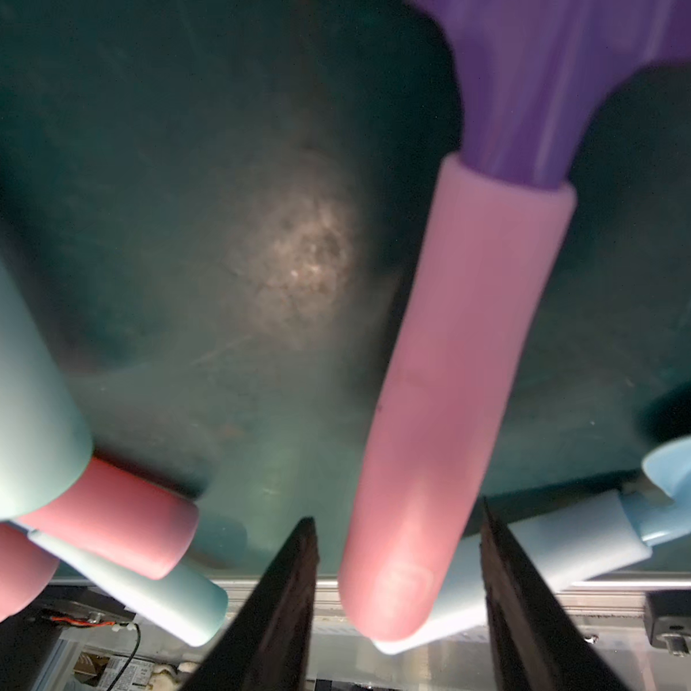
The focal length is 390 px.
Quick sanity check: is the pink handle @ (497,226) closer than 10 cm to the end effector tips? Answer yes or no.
Yes
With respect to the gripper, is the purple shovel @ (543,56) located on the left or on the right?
Right
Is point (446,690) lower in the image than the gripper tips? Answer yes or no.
Yes
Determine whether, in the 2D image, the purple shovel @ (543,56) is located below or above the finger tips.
Above
